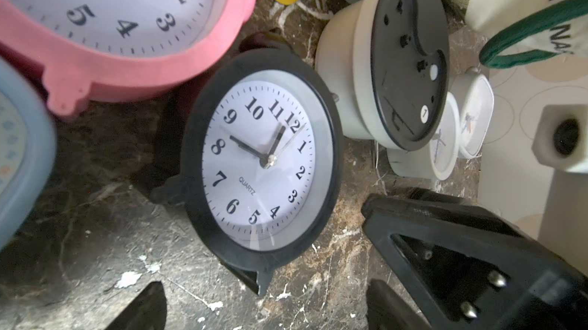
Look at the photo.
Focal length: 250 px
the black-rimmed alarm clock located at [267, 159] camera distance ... 5 in
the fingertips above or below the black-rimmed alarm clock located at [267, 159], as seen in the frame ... Below
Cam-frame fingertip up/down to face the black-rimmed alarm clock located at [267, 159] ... Up
